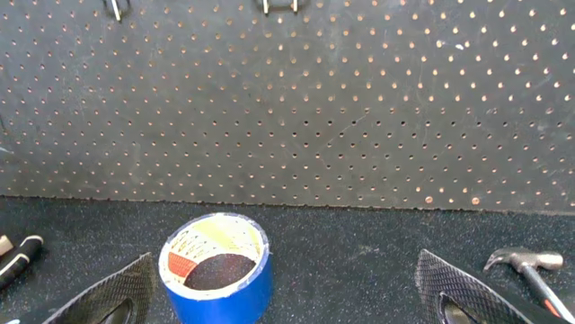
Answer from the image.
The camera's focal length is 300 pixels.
If air were blown at the pegboard at (375, 103) from the photo's middle outward, which way would the pegboard at (375, 103) be pushed, right or left?
[a] right
[b] left
Answer: a
If this image were projected onto a thin translucent screen, which side of the hammer at (524, 259) would the blue tape roll at (234, 304) seem to be on, left or right, to someone standing beside the projector?
[a] right
[b] left
Answer: b
If the hammer at (524, 259) drifted to the left in the image and the blue tape roll at (234, 304) didn't move, would the two get closer horizontally?
[a] yes
[b] no
Answer: a
